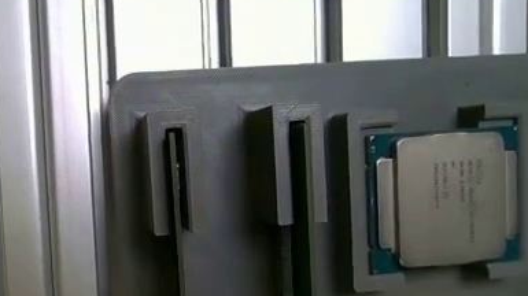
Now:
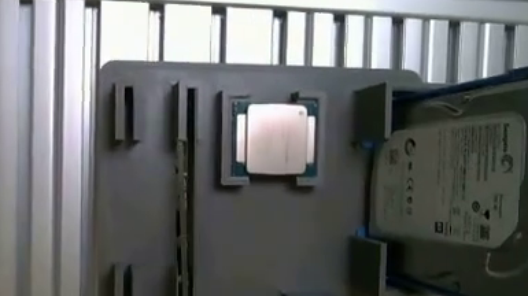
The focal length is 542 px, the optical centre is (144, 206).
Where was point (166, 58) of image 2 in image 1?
[235, 57]
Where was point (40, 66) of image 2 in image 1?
[8, 90]
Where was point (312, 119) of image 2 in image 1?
[511, 156]
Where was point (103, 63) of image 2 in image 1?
[120, 75]
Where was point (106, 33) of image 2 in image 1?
[123, 18]
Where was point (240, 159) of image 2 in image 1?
[386, 242]
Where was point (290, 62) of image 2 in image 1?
[454, 48]
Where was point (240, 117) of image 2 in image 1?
[382, 163]
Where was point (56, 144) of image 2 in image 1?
[47, 228]
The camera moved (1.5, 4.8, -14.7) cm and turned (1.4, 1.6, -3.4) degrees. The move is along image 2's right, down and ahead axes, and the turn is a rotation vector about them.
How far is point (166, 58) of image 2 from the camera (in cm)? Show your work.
Match in image 1: (235, 57)
Lens distortion: small
With the camera's turn undone = (235, 57) rotated by (-1.4, -1.6, 3.4) degrees = (227, 77)
Shift in x = 227 - 166 = 61 px
Pixels from centre = 227 - 144 = 83 px
Depth = (focal length * move right - pixels from centre * move ahead) / shift = (542 * 1.5 - 83 * (-14.7)) / 61 = (813 - (-1220.1)) / 61 = 2033.1 / 61 = 33.3 cm
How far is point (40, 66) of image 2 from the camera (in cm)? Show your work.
Match in image 1: (8, 90)
Lens distortion: small
With the camera's turn undone = (8, 90) rotated by (-1.4, -1.6, 3.4) degrees = (-1, 95)
Shift in x = -1 - 40 = -41 px
Pixels from centre = -1 - 144 = -145 px
Depth = (focal length * move right - pixels from centre * move ahead) / shift = (542 * 1.5 - (-145) * (-14.7)) / (-41) = (813 - 2131.5) / (-41) = -1318.5 / (-41) = 32.2 cm
